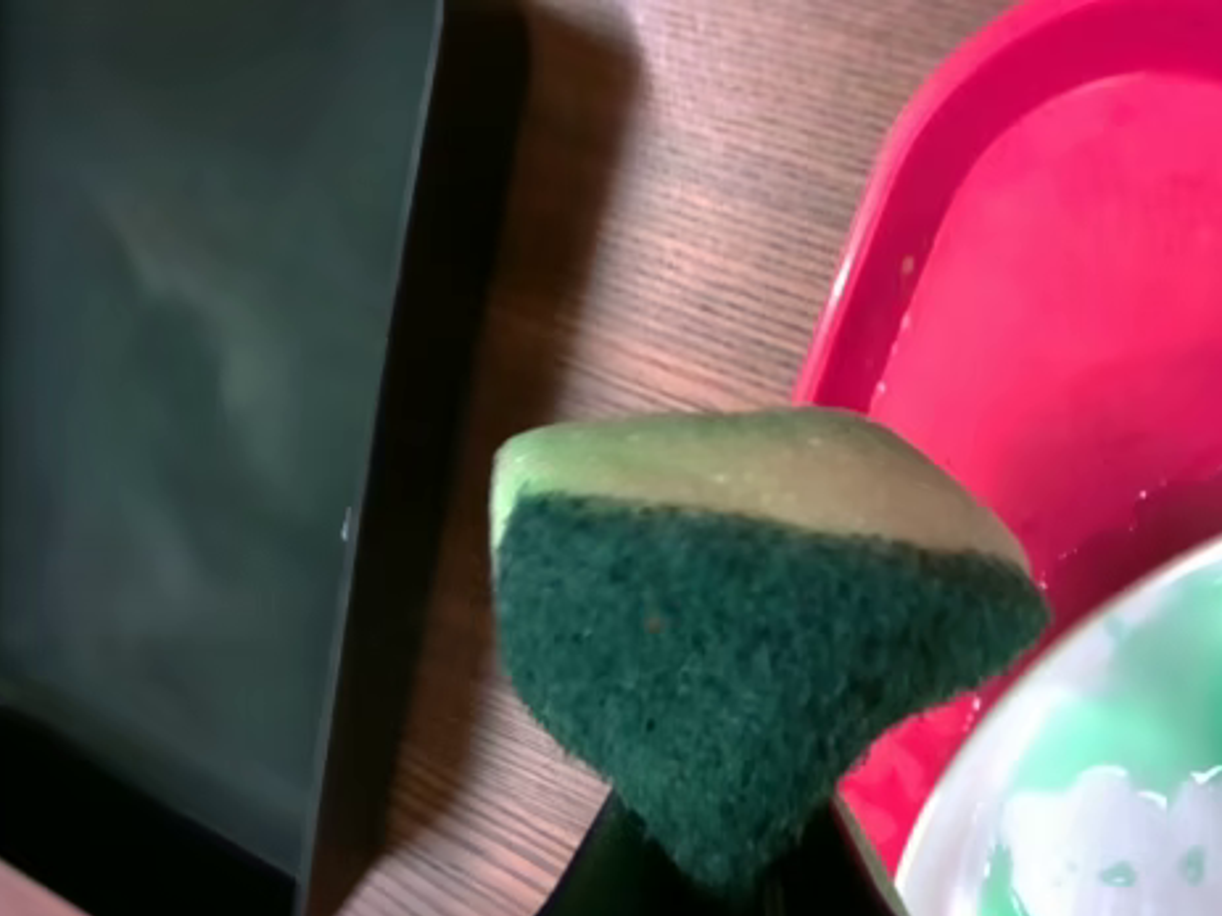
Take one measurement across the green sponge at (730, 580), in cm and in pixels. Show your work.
True span ≈ 3.7 cm
Opposite edges: (591, 426), (873, 737)
Apparent span = √((873 - 591)² + (737 - 426)²) = 420 px
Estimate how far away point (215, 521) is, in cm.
23.9
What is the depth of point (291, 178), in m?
0.208
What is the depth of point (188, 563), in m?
0.246
